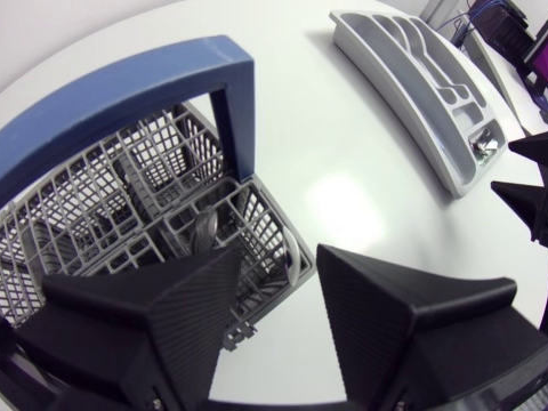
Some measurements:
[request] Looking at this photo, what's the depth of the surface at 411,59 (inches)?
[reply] approx. 13.2 in
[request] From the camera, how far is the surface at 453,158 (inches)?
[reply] approx. 13.4 in
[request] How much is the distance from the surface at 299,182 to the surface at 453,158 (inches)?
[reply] approx. 10.7 in
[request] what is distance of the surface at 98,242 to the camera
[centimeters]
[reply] approx. 12.1 cm
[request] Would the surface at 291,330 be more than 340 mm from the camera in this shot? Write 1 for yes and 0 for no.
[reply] 0
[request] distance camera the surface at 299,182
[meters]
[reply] approx. 0.286 m
